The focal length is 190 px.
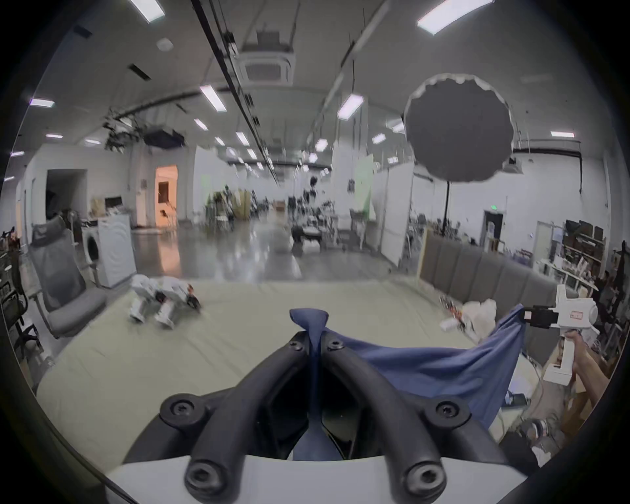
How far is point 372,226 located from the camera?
4139mm

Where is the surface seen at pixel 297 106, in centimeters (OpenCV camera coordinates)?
(-68.6, -550.0, 556.9)

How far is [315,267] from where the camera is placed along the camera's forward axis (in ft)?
9.481

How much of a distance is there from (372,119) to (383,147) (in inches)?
46.50

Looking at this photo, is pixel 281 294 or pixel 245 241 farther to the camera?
pixel 245 241

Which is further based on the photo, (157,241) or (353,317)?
(157,241)

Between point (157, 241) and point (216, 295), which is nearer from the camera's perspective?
point (216, 295)

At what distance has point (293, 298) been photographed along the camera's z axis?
37.68 inches

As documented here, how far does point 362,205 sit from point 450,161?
3.082 metres

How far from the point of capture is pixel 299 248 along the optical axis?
3884mm

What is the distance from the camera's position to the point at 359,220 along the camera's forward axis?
4329mm

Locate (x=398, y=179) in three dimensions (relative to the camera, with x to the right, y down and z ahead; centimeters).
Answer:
(149.2, -130.9, 295.4)

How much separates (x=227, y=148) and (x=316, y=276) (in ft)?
21.957

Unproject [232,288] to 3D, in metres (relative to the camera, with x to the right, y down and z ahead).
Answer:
(-0.475, 0.206, 0.983)

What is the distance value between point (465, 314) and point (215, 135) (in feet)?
27.711

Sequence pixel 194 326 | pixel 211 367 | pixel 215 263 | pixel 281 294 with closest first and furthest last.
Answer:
1. pixel 211 367
2. pixel 194 326
3. pixel 281 294
4. pixel 215 263

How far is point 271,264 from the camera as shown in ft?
9.424

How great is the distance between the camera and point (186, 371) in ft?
1.342

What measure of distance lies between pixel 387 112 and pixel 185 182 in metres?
8.010

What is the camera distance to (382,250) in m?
3.656

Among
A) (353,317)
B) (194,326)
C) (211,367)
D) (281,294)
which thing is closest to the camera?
(211,367)

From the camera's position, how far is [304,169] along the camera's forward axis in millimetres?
6838

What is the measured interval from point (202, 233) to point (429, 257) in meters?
5.406
